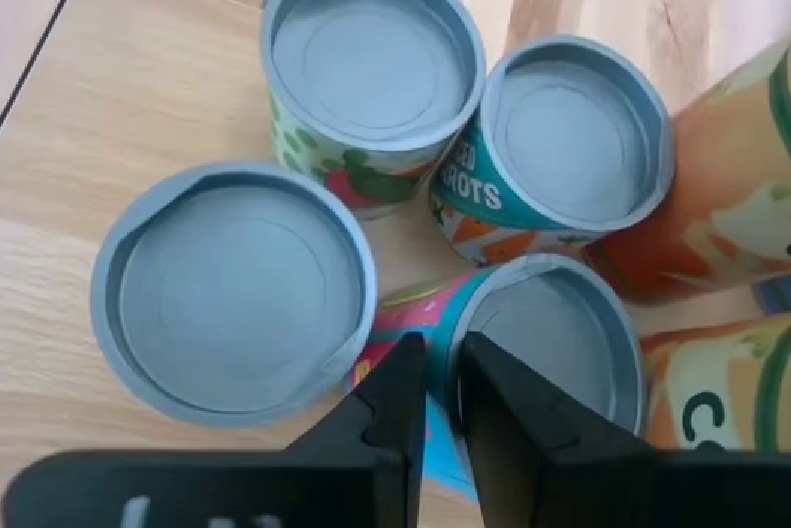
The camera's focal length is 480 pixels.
**After rotating the frame by 180°, which direction from the green-labelled can at pixel (x=368, y=72), right or left, would you look to find the larger grey-topped can at pixel (x=232, y=304)?
A) right
B) left**
A) right

**After a left-right flip of the picture, where would the green-labelled can at pixel (x=368, y=72) sit relative to the teal carrot can at pixel (x=573, y=138): right or left?
A) left
B) right**
B) right

**Which side edge, right or left, would the teal carrot can at pixel (x=573, y=138) leave the frame through if it took the shortest horizontal path out?
A) left
B) right**
B) right

**If this photo were rotated 180 degrees, would the larger grey-topped can at pixel (x=232, y=304) end up right of centre?
A) yes
B) no**
A) yes

